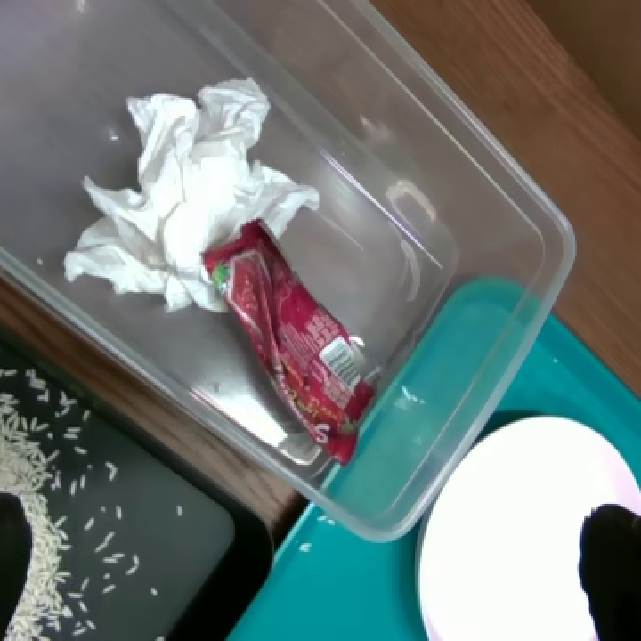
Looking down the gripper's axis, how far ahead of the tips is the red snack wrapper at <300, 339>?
~204 millimeters.
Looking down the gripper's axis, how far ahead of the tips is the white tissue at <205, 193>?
~204 millimeters.
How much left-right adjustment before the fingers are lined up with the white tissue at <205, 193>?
49 millimeters to the left.
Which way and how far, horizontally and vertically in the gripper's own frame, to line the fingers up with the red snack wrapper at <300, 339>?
4 millimeters to the left and 72 millimeters down.
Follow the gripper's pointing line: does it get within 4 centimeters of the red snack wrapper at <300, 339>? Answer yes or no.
No.
